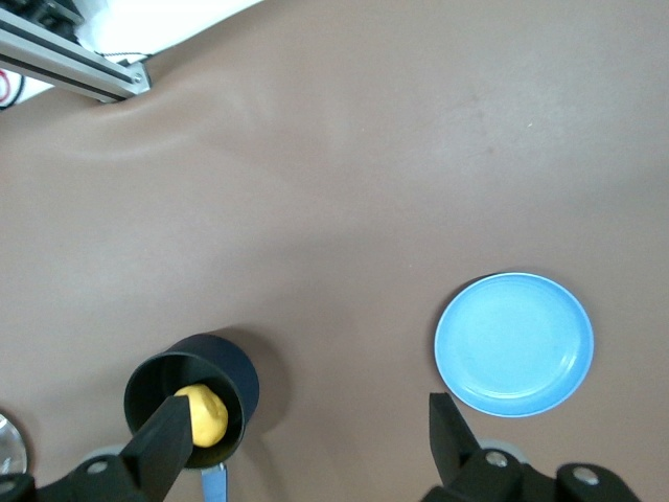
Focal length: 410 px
**I'm curious how wide the blue plate is.**
0.196 m

**Depth estimate for the blue plate, please.**
0.534 m

